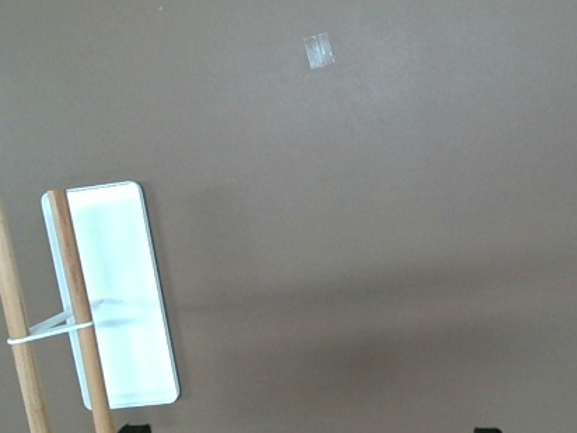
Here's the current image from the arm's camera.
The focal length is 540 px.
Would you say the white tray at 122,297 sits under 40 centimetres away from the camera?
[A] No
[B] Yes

[A]

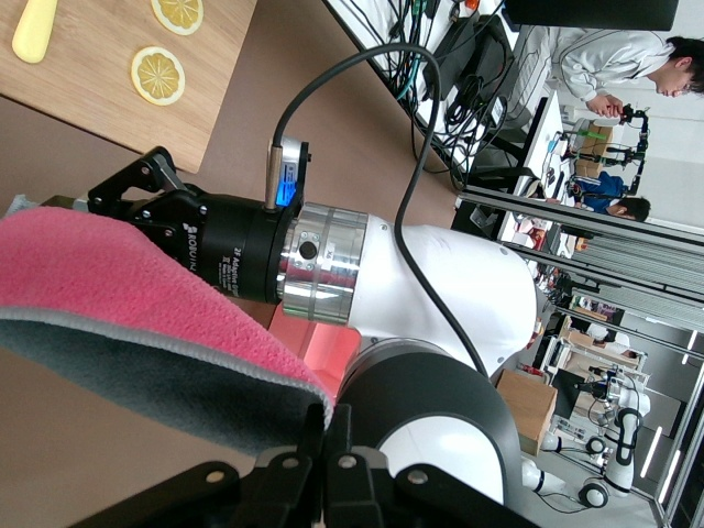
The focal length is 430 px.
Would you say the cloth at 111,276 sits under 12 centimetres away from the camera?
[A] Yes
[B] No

[B]

